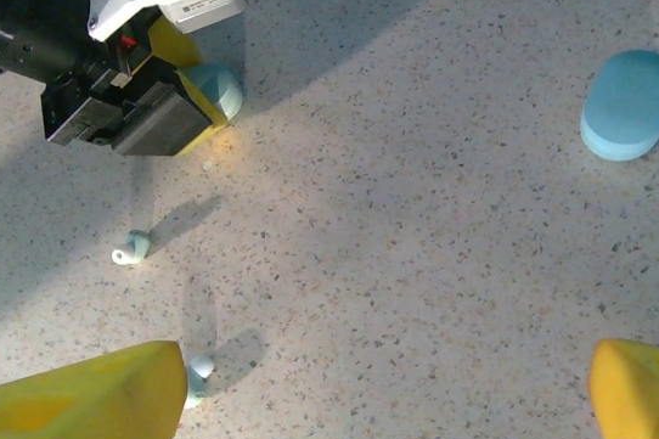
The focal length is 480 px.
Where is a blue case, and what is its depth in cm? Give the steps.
Pixel: (632, 102)
Endpoints: (610, 160), (650, 50)
Span in the image = sqrt((650 - 610)^2 + (160 - 50)^2) = 117 px
Real span ≈ 6.2 cm
Distance from the camera = focal length * real span / span in the image = 480 * 6.2 / 117 = 25.4 cm
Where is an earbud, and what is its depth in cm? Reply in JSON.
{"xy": [131, 247], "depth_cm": 29.3}
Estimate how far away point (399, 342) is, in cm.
24.3
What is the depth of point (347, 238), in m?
0.274
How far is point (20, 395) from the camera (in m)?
0.071
